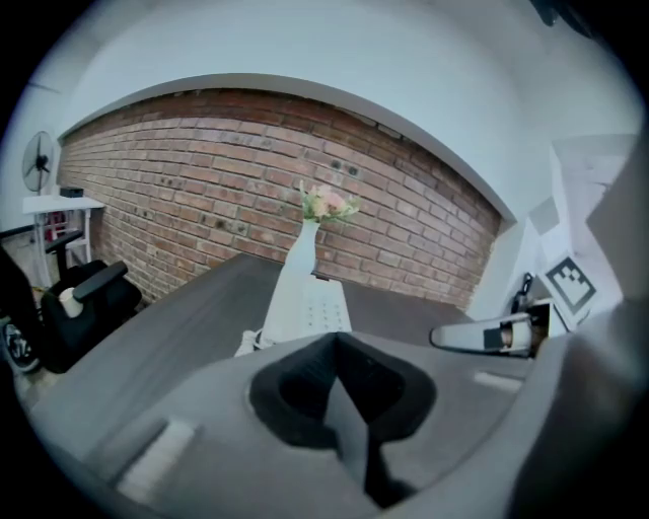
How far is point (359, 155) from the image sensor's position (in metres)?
0.53

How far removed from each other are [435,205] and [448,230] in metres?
0.16

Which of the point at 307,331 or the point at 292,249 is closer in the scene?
the point at 307,331

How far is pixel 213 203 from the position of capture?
51.6 cm

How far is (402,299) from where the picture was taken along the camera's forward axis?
0.63m

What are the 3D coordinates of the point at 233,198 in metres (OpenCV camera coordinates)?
(-0.373, -0.240, 0.523)

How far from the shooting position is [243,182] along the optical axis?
1.685ft

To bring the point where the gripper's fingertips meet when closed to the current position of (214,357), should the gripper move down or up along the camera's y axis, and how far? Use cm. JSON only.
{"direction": "down", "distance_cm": 8.2}

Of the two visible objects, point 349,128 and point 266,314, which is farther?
point 349,128

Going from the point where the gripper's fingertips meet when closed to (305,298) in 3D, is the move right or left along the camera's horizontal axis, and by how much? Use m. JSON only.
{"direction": "left", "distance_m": 0.055}

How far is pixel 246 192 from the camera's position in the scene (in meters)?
0.53

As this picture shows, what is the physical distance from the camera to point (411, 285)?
2.302ft

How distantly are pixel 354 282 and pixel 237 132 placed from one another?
0.81 m

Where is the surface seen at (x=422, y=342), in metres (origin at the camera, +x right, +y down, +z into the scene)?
(0.258, 0.230, 0.350)

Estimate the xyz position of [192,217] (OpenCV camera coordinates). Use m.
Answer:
(-0.585, -0.178, 0.516)

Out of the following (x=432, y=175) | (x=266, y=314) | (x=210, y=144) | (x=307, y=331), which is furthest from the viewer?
(x=432, y=175)

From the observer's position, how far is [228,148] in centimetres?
46.8

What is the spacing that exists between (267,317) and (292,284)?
0.09m

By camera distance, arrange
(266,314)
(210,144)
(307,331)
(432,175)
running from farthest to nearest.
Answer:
1. (432,175)
2. (210,144)
3. (266,314)
4. (307,331)

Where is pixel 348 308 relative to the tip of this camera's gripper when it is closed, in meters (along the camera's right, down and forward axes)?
(0.050, 0.092, 0.318)

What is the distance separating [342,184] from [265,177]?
0.30 m

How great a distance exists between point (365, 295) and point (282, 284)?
0.37 m

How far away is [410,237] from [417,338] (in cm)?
43.7

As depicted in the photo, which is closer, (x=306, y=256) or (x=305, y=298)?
(x=305, y=298)

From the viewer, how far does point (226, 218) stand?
1.767 feet

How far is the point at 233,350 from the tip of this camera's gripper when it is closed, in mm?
184

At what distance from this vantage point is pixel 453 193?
60.7 centimetres
